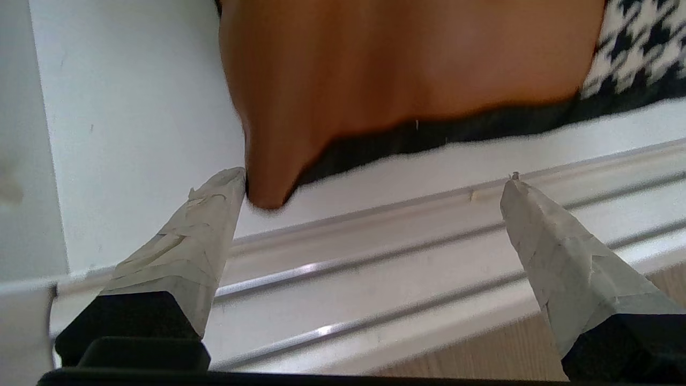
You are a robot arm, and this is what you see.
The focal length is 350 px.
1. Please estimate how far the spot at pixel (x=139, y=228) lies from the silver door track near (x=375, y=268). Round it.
0.15 m.
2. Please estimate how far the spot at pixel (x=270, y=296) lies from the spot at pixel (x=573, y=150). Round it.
0.26 m.
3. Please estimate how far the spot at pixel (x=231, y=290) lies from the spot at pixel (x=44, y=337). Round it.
0.09 m.
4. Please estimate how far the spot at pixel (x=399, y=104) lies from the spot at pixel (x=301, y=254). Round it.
0.11 m.
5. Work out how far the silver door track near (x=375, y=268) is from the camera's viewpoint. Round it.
0.23 m.
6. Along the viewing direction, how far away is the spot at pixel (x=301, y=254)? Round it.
0.22 m.
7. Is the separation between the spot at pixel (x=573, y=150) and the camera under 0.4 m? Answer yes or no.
Yes.
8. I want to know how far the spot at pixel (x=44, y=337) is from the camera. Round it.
0.17 m.
